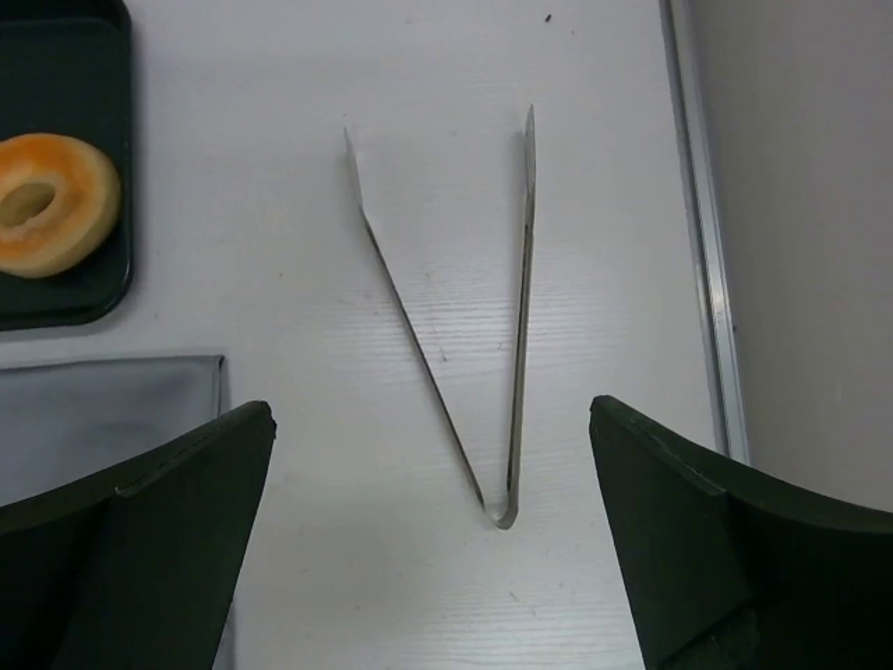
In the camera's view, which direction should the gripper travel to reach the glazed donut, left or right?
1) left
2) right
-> 1
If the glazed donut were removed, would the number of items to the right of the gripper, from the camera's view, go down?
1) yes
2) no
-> 2
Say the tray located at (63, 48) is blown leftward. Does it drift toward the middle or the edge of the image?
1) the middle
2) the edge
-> 2
